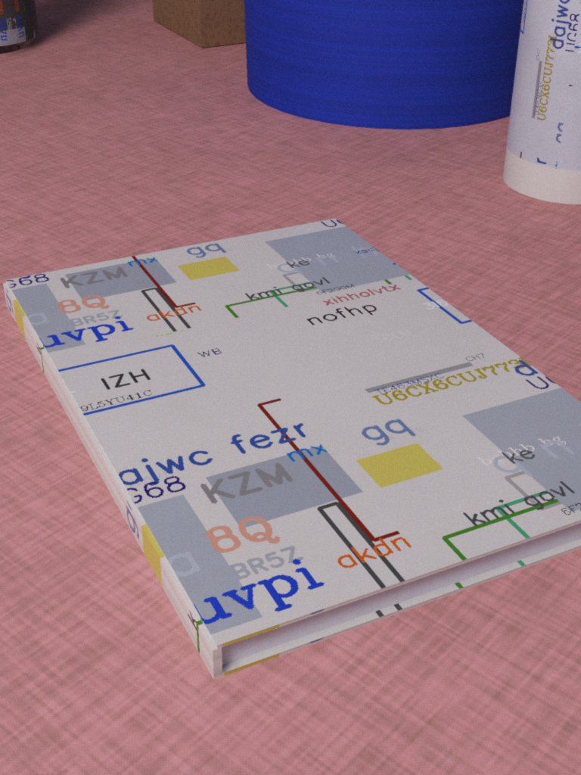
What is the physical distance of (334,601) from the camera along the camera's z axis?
0.224 meters

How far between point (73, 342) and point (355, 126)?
0.859 ft

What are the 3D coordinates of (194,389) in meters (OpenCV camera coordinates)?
(-0.027, 0.001, 0.297)

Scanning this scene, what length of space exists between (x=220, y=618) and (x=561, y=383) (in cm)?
14.9

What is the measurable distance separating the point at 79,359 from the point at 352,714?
146mm

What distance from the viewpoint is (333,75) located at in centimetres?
52.1

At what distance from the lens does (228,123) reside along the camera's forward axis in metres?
0.534

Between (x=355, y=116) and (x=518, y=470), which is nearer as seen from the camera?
(x=518, y=470)

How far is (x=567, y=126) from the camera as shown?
42.8 cm

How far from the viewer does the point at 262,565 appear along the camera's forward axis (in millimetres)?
234

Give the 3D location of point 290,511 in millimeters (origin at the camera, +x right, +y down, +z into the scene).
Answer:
(0, 30, 250)

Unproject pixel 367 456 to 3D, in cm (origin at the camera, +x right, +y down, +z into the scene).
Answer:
(2.0, 1.8, 27.0)

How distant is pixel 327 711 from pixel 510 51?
40.5 centimetres

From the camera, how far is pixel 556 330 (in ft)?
1.143

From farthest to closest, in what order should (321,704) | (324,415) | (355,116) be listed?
1. (355,116)
2. (324,415)
3. (321,704)

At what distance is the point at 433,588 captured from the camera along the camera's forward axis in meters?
0.239

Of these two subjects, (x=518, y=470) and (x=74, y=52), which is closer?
(x=518, y=470)

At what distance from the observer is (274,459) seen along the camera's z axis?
0.880 ft

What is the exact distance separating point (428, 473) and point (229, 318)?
0.099 meters

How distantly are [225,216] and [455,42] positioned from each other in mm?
164

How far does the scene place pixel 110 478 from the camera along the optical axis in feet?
0.878

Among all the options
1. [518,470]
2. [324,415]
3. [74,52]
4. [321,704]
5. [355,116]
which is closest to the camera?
[321,704]
